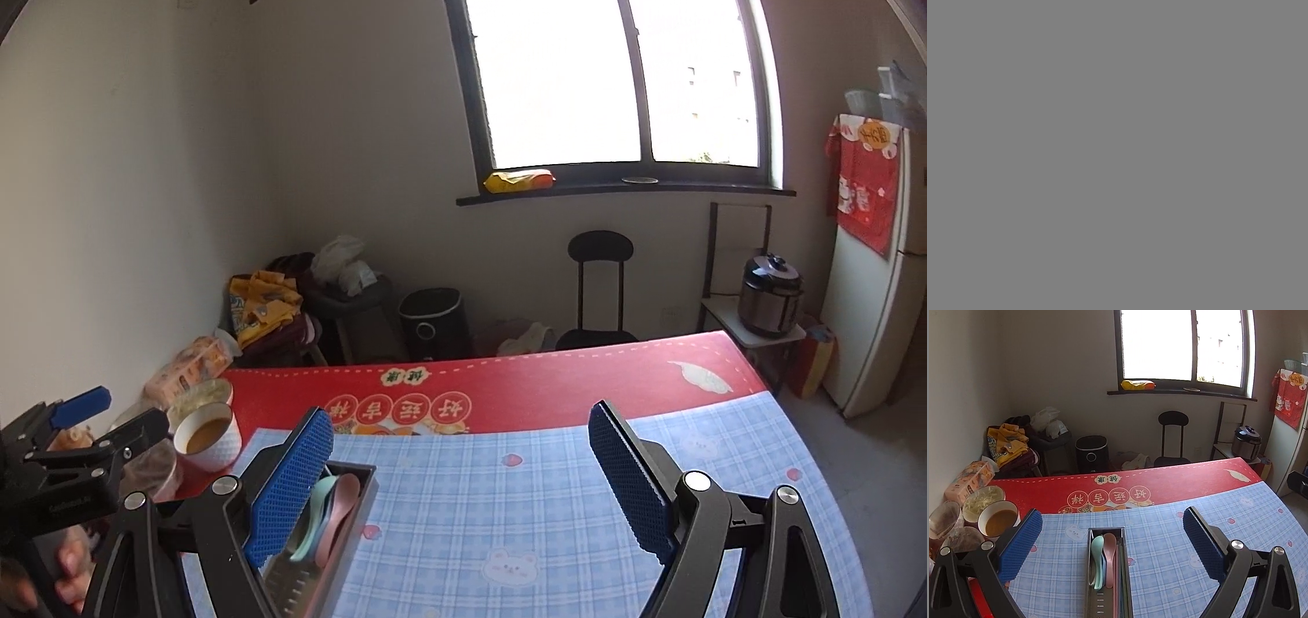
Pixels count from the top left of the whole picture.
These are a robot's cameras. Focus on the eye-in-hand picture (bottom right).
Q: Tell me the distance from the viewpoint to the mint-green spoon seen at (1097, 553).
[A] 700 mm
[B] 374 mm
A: B
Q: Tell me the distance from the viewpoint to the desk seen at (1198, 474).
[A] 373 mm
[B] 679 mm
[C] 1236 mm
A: B
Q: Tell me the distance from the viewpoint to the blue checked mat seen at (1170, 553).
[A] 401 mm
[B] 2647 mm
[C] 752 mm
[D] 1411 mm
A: A
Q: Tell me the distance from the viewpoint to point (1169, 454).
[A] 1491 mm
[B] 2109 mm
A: A
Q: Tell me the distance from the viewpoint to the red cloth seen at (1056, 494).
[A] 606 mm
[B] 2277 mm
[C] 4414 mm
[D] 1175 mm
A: A
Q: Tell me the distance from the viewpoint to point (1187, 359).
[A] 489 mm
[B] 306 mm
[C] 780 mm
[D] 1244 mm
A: D
